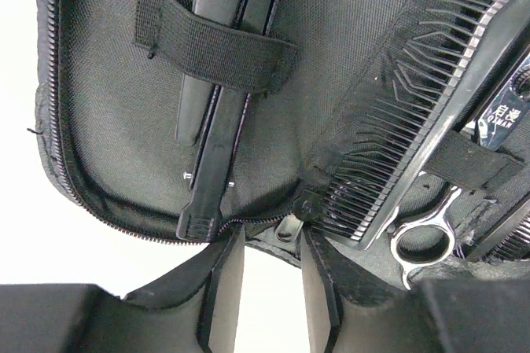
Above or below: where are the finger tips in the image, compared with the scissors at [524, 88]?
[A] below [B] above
[A] below

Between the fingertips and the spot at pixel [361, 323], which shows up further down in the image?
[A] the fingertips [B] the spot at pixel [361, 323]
[B] the spot at pixel [361, 323]

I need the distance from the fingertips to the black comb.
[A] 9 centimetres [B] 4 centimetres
[A] 9 centimetres

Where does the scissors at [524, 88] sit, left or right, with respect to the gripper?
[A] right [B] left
[A] right

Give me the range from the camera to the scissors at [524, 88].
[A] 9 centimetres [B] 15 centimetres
[A] 9 centimetres

